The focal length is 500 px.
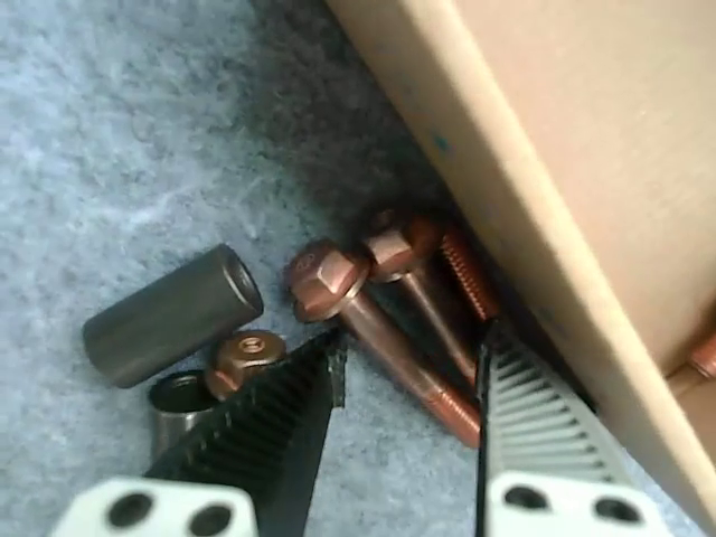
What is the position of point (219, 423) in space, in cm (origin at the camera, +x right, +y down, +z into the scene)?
(-2.6, 2.9, 9.4)

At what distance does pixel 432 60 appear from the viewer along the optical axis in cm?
6.2

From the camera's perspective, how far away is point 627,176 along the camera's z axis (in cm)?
12.7

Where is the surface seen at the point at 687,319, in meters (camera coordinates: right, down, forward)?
(0.093, 0.014, 0.143)

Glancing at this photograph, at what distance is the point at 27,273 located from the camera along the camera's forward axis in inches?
4.32

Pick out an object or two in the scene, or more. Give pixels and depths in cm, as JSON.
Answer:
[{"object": "loose sleeve", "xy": [173, 314], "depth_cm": 10.4}, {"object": "copper bolt", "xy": [337, 285], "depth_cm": 11.1}]

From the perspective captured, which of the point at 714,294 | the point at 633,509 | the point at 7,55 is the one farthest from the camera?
the point at 714,294

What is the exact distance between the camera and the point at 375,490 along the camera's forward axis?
0.479 feet

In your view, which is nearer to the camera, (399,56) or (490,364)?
(399,56)

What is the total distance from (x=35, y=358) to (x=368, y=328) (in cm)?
7.7

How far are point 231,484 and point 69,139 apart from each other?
0.246ft

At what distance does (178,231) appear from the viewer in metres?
0.112

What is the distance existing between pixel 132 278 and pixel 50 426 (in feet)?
0.144

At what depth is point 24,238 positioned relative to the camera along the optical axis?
107 millimetres

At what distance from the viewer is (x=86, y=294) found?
113 mm

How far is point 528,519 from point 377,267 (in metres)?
0.058

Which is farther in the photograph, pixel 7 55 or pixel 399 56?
pixel 7 55

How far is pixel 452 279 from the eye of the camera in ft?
0.405
